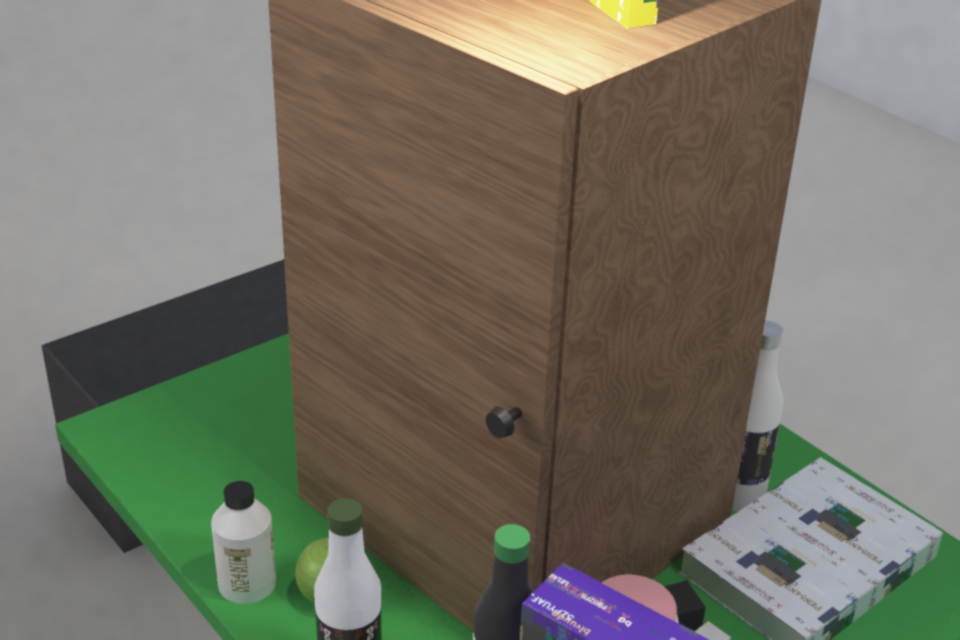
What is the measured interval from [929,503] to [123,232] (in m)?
2.257

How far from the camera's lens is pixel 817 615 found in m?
1.344

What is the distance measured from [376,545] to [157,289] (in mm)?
2266

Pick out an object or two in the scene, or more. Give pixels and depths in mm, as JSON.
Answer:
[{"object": "book", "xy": [810, 555], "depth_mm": 1415}]

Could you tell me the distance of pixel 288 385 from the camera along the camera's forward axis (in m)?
1.696

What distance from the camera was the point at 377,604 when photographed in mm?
1212

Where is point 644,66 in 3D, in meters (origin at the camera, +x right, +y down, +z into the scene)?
(0.125, -0.193, 1.024)

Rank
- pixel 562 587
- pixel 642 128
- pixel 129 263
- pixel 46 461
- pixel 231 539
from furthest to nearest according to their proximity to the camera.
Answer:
pixel 129 263
pixel 46 461
pixel 231 539
pixel 562 587
pixel 642 128

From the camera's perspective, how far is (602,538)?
1.304 meters

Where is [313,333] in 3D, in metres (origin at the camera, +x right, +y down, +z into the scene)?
(-0.168, 0.014, 1.357)

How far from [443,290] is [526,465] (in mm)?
170

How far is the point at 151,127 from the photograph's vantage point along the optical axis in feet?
14.266

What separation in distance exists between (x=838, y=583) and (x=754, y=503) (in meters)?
0.138

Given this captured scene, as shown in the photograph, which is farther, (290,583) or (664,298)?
(290,583)

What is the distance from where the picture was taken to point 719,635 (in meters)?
1.327

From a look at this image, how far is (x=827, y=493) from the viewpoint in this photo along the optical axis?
1498mm

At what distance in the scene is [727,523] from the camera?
4.766 ft

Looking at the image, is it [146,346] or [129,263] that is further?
[129,263]
